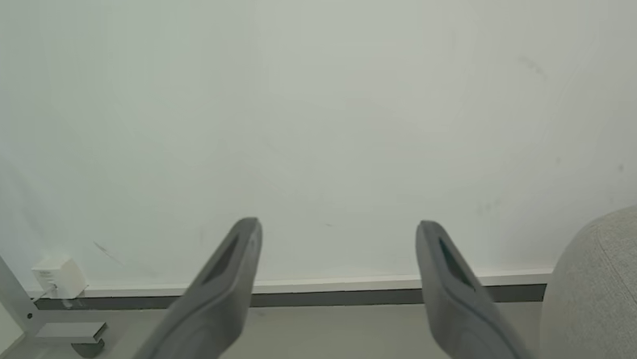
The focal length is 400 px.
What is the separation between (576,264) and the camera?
367 millimetres

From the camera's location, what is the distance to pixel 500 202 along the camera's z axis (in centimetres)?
63.4

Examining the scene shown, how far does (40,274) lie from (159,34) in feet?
2.148

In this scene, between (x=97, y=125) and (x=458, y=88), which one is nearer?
(x=458, y=88)

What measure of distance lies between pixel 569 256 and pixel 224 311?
0.419 metres

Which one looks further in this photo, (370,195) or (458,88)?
(370,195)

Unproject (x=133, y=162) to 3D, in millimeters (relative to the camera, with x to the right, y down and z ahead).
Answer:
(-351, -32, 775)

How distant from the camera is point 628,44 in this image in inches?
19.49

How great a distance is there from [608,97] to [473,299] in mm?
601

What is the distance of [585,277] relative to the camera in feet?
1.121

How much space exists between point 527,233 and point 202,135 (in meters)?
0.589

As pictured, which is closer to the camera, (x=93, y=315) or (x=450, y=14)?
(x=450, y=14)

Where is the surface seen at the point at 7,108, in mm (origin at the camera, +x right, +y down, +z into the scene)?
(-599, -136, 793)

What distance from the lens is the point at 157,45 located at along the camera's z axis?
2.167 feet

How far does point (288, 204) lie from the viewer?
736 mm

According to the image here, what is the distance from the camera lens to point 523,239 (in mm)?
654

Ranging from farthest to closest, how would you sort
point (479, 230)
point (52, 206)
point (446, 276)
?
point (52, 206) → point (479, 230) → point (446, 276)

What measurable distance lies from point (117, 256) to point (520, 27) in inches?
35.50

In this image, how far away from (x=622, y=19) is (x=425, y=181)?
34.0 centimetres

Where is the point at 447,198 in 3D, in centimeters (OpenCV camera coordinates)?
(21.7, 3.2, 65.4)

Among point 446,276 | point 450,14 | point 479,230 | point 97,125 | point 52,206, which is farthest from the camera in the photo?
point 52,206

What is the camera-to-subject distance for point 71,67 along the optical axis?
71.8 centimetres

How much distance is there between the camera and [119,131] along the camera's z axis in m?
0.753
